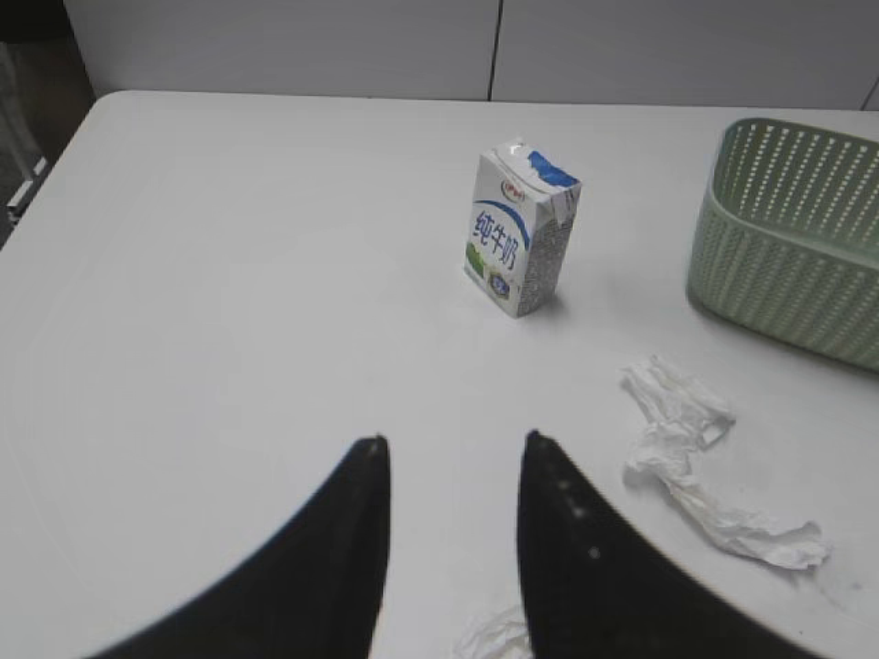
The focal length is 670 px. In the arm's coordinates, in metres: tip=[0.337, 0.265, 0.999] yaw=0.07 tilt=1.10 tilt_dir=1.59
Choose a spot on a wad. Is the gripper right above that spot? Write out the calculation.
Wad: at (497, 633)
Where the gripper would land: below the image
Gap right in the image ≈ 0.052 m
Gap up in the image ≈ 0.054 m
Image right, in the arm's axes = (cos(yaw), sin(yaw)) = (cos(0.07), sin(0.07)) = (0.998, 0.070)
Image up, in the arm's axes = (-sin(yaw), cos(yaw)) = (-0.070, 0.998)
Move = gap right × image right + gap up × image up = 0.052 × (0.998, 0.070) + 0.054 × (-0.070, 0.998) = (0.048, 0.058) m
Target = tip + move = (0.337, 0.265) + (0.048, 0.058) = (0.385, 0.323) m
Distance to move = √(0.048² + 0.058²) = 0.075 m
Lined up (within 0.02 m)? 0.075 ≥ 0.02, so no
